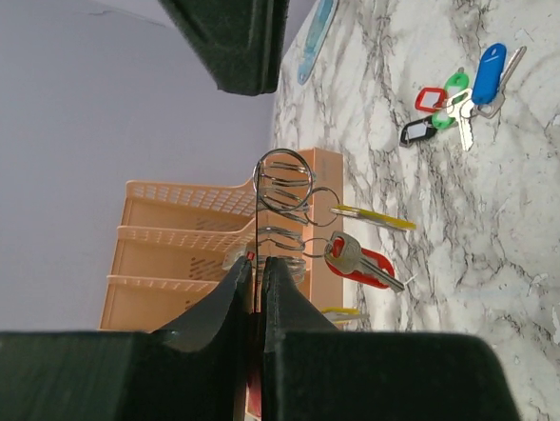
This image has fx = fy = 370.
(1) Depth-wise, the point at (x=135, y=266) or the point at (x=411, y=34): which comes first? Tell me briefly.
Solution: The point at (x=411, y=34), it seems.
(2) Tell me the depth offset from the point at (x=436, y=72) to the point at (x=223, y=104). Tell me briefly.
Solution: 19.2 inches, approximately.
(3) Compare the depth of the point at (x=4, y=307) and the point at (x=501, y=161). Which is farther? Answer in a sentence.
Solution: The point at (x=4, y=307) is deeper.
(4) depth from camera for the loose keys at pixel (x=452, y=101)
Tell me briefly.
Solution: Approximately 12.6 inches.
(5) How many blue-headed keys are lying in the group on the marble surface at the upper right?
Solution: There is one blue-headed key.
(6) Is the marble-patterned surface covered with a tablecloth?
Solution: No, it's bare.
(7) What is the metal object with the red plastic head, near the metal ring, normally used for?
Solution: Opening a lock
